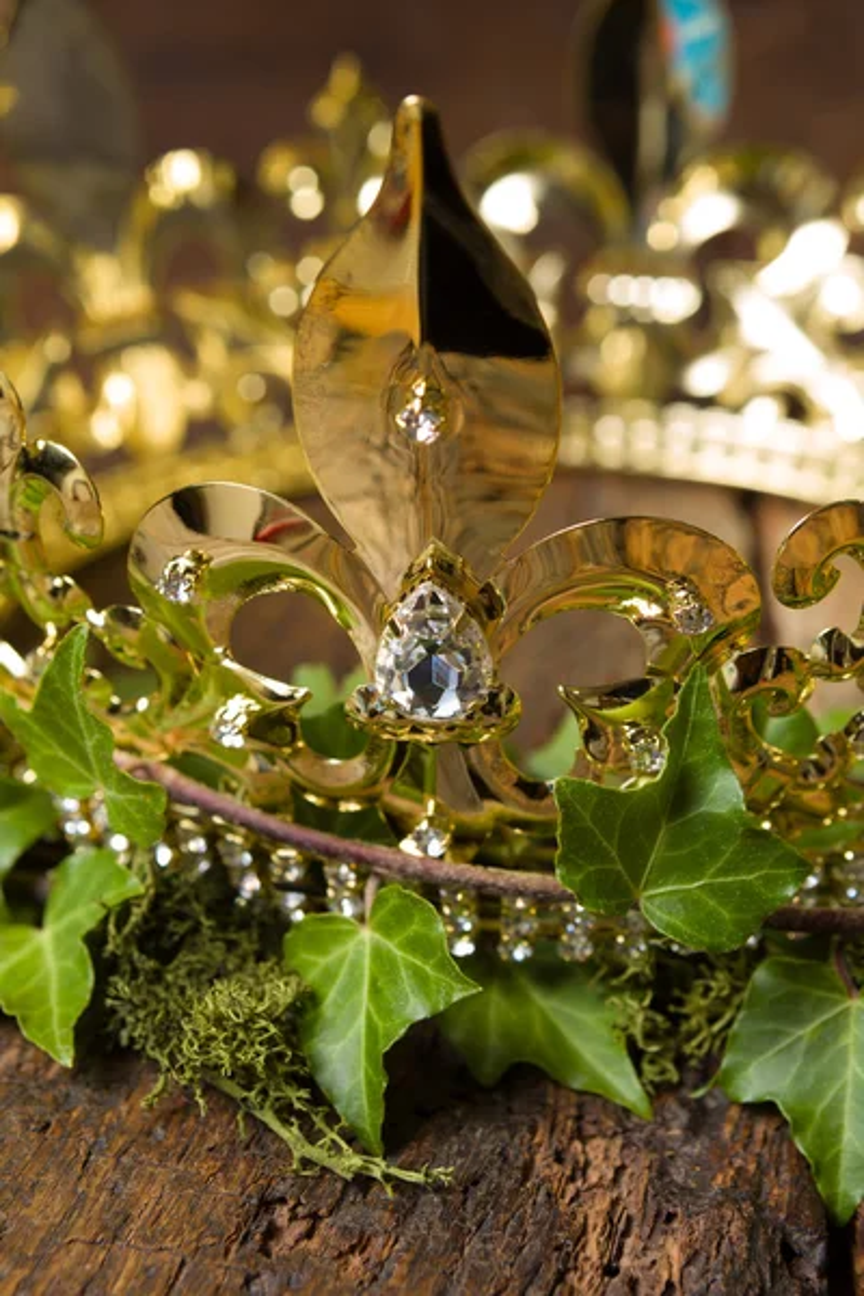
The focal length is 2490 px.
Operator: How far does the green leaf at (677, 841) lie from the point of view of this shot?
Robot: It's about 241 millimetres away.
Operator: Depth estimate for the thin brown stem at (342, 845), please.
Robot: About 252 millimetres from the camera.
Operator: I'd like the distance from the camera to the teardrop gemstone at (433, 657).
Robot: Looks like 239 millimetres.
